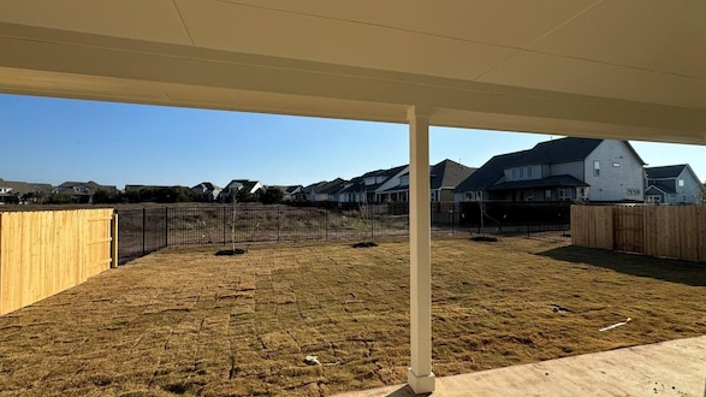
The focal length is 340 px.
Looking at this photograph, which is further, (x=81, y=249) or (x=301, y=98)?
(x=81, y=249)

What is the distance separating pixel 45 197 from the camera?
78.8 feet

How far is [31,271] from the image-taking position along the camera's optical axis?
5.37 metres

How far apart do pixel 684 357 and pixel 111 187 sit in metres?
48.4

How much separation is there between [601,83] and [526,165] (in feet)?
81.1

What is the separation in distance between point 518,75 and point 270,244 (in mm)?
10832

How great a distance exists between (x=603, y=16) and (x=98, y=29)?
2.78 meters

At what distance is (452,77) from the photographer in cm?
269

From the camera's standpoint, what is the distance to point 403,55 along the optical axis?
2.29 m

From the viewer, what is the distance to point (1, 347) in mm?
3693

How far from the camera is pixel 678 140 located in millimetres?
3998

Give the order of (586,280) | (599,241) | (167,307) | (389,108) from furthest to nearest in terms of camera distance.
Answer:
(599,241) → (586,280) → (167,307) → (389,108)

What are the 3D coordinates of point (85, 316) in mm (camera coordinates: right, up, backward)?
(-3765, -1675, -4702)

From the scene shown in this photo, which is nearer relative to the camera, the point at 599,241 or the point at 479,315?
the point at 479,315

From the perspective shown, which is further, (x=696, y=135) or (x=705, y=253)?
(x=705, y=253)

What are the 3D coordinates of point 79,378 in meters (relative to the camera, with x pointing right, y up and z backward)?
(-2.48, -1.64, -3.02)

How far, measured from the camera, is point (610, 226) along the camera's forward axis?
36.4 feet

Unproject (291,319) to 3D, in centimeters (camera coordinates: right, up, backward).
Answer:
(-85, -168, -463)

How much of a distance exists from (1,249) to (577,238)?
1501 centimetres

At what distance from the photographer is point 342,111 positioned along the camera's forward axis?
2.79 m

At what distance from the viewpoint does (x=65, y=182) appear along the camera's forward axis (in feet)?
136

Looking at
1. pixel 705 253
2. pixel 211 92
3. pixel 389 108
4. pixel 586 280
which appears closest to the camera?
pixel 211 92

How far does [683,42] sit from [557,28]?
0.88 m
